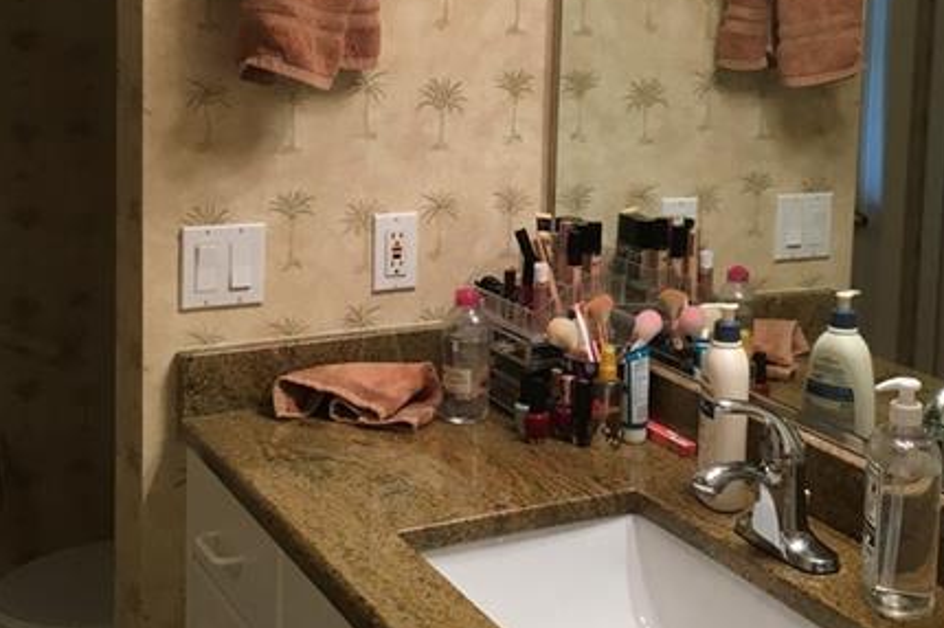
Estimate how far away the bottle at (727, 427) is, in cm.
167.4
